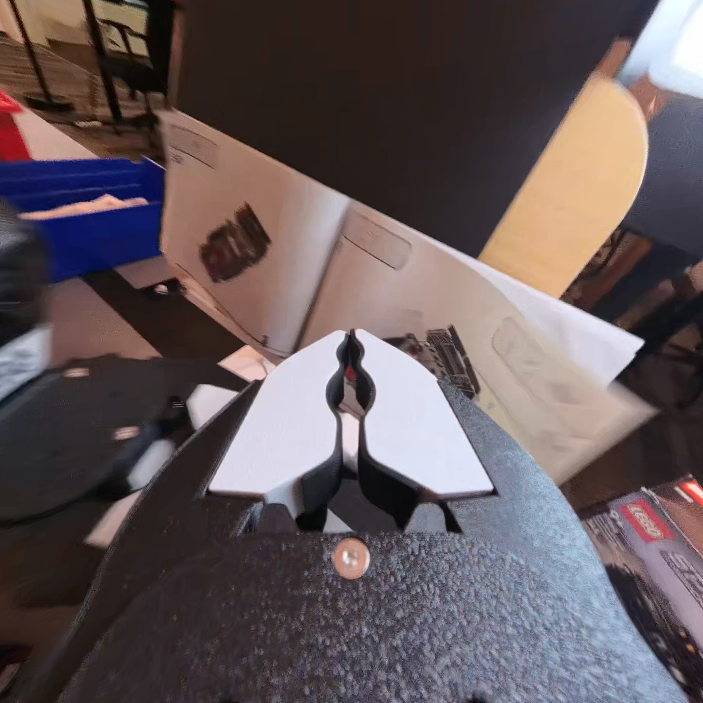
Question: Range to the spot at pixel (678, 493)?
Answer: about 25.5 centimeters

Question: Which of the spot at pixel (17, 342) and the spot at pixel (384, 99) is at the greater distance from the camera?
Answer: the spot at pixel (384, 99)

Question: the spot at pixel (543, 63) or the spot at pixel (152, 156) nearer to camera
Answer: the spot at pixel (543, 63)

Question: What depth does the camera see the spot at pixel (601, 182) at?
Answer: about 14.2 centimeters

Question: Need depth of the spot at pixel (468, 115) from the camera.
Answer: about 15.6 centimeters

